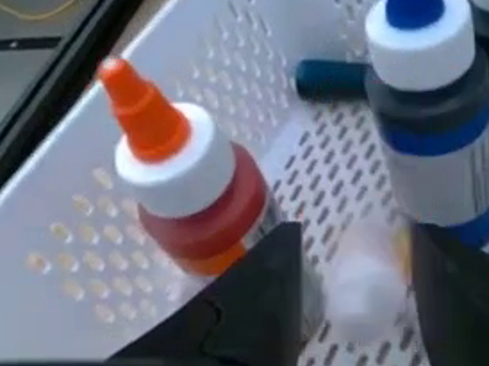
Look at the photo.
Query: How wide is the red cap where the fingers would close on it?
Result: 0.4 inches
Query: depth of the red cap
A: 2.4 inches
B: 11.0 inches
C: 5.2 inches
Result: C
Query: How long is the red cap in actual size?
A: 0.5 inches
B: 1.0 inches
C: 2.0 inches
Result: B
